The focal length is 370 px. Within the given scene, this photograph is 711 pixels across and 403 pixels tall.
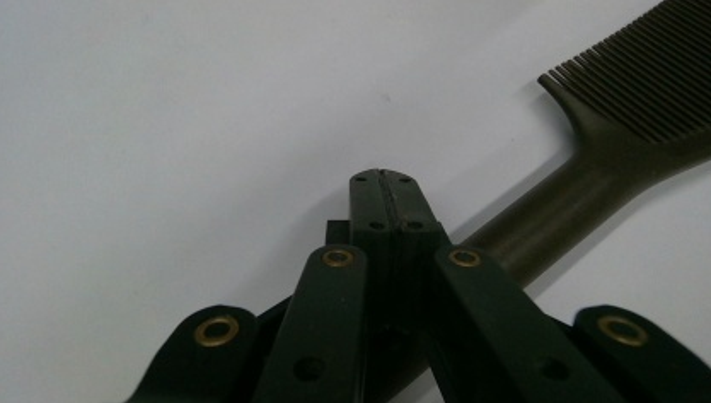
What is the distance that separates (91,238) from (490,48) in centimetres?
14.9

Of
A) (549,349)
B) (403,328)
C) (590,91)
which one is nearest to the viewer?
(549,349)

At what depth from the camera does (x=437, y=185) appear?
0.382 feet

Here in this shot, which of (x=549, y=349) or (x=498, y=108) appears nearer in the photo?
(x=549, y=349)

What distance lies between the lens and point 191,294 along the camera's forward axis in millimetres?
111

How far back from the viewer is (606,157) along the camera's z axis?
0.312 feet

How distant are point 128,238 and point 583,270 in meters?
0.139

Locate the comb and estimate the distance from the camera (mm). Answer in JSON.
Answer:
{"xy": [589, 157], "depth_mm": 96}

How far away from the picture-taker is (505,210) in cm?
9.5

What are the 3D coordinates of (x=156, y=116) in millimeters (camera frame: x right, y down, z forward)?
(-71, -30, 132)

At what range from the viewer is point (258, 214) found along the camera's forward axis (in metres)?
0.117

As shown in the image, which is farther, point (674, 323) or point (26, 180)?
point (26, 180)

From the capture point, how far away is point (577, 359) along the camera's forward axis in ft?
0.159

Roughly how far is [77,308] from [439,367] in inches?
4.25

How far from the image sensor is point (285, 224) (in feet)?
0.379

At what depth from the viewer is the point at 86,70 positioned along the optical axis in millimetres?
141

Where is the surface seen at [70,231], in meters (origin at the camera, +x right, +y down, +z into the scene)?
(-0.093, 0.010, 0.120)

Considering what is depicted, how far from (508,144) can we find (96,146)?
0.464 ft
